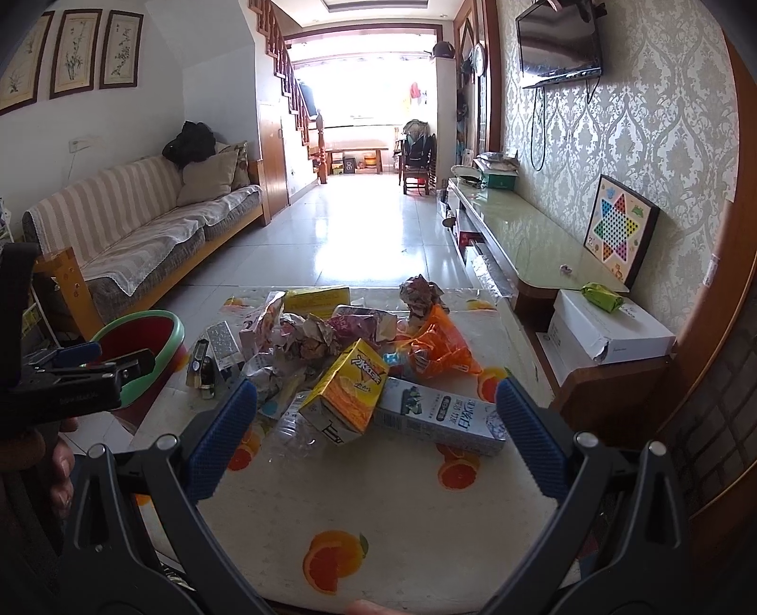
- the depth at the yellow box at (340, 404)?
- 25 centimeters.
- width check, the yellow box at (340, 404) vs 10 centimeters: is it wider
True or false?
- False.
